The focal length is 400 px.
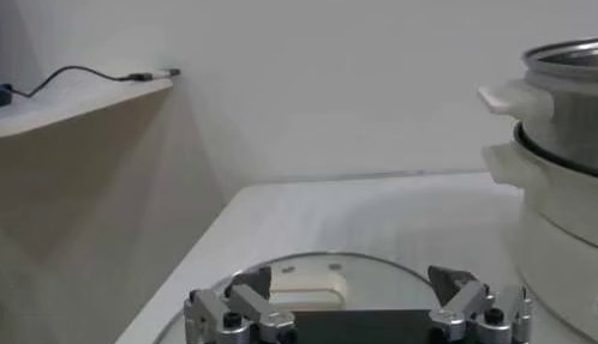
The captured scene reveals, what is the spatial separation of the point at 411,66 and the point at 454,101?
92 mm

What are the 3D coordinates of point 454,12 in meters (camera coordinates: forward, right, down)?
(0.592, 0.239, -0.245)

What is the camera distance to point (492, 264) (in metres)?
0.42

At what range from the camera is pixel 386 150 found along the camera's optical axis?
2.246 feet

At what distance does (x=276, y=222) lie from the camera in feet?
1.90

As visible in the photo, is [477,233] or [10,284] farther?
[10,284]

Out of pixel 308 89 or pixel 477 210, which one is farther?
pixel 308 89

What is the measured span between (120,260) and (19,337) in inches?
16.38

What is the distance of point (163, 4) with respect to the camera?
695 millimetres

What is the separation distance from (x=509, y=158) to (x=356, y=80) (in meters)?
0.37

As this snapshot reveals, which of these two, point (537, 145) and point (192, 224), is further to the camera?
point (192, 224)

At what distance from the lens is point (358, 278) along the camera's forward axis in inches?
16.40

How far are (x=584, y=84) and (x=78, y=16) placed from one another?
31.20 inches

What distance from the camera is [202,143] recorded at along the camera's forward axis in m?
0.76

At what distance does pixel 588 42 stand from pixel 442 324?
0.40 m

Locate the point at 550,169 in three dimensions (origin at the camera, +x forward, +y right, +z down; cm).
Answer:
(28.5, 19.1, -0.2)

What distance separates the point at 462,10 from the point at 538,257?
0.42 metres

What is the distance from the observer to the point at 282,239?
53.1cm

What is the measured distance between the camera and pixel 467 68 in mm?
613

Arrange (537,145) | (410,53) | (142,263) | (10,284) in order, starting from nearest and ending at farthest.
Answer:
1. (537,145)
2. (410,53)
3. (142,263)
4. (10,284)

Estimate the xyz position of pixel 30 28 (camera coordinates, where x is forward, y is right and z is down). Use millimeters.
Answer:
(767, -492, -264)

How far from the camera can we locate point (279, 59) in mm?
678

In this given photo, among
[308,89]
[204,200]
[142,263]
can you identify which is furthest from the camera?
[142,263]
